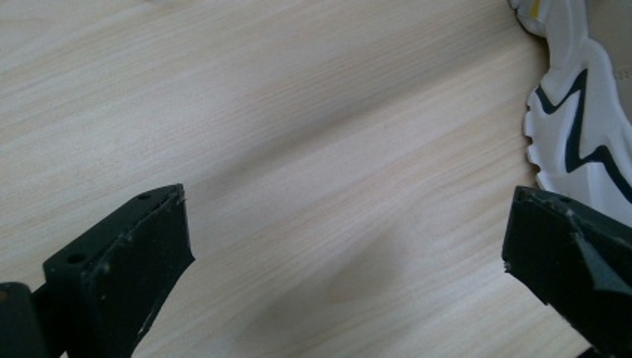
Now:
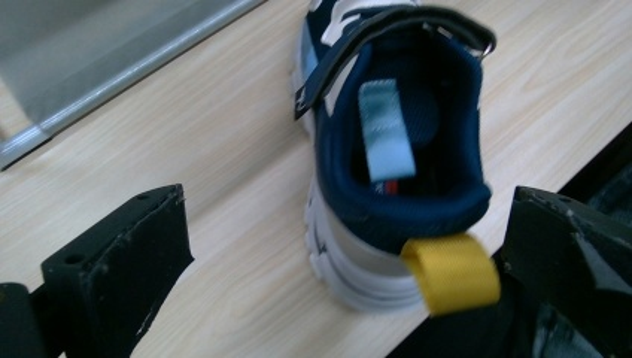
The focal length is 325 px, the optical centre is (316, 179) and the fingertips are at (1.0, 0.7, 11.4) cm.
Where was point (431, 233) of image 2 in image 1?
out of view
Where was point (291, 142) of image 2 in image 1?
[497, 42]
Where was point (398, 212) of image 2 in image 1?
out of view
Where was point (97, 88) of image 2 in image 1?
out of view
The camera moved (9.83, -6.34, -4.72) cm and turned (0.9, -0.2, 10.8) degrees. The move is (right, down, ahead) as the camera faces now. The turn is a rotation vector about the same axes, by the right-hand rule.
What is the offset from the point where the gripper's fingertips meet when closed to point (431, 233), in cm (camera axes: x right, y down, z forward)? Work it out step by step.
Match in image 1: out of view, so can't triangulate
Depth by eye ≈ 12.0 cm
Right of the camera = (x - centre x) × depth / focal length = (431 - 316) × 12.0 / 325 = 4.2 cm
Down from the camera = (y - centre y) × depth / focal length = (233 - 179) × 12.0 / 325 = 2.0 cm
From the fingertips = (right, down, depth) - fingertips = (4.2, 2.0, 12.0) - (1.0, 0.7, 11.4) = (3.2, 1.3, 0.6) cm
Would the fingertips close on that exact spot? maybe
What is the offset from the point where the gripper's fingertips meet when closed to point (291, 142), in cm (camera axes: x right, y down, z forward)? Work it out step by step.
Match in image 1: (497, 42)
Lens distortion: small
With the camera's turn undone = (497, 42) rotated by (-0.9, 0.2, -10.8) degrees = (469, 16)
Disparity in x = 469 - 291 = 178 px
Pixels from centre = 469 - 316 = 153 px
Depth = (focal length × move right - pixels from centre × move ahead) / disparity = (325 × 9.83 - 153 × (-4.72)) / 178 = (3194.75 - (-722.16)) / 178 = 3916.91 / 178 = 22.0 cm
Right of the camera = (x - centre x) × depth / focal length = (291 - 316) × 22.0 / 325 = -1.7 cm
Down from the camera = (y - centre y) × depth / focal length = (142 - 179) × 22.0 / 325 = -2.5 cm
From the fingertips = (right, down, depth) - fingertips = (-1.7, -2.5, 22.0) - (1.0, 0.7, 11.4) = (-2.7, -3.2, 10.6) cm
Would the fingertips close on that exact spot? no
